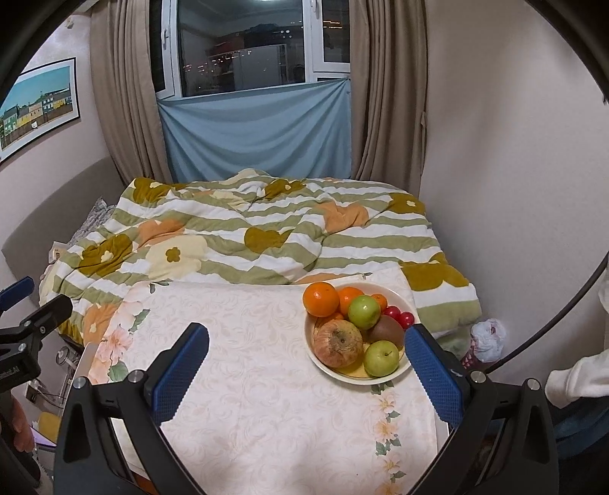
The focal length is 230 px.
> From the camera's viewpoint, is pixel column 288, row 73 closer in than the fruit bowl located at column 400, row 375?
no
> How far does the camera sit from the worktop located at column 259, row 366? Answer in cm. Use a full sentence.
From the viewpoint of this photo, the worktop located at column 259, row 366 is 34.5 cm away.
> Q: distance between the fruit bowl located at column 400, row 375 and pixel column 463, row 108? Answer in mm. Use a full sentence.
The fruit bowl located at column 400, row 375 and pixel column 463, row 108 sit about 1065 mm from each other.
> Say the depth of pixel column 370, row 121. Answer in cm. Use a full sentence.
The camera is separated from pixel column 370, row 121 by 114.8 cm.
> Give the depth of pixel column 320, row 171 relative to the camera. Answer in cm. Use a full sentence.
The distance from the camera to pixel column 320, row 171 is 155.0 cm.
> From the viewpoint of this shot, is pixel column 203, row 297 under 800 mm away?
yes
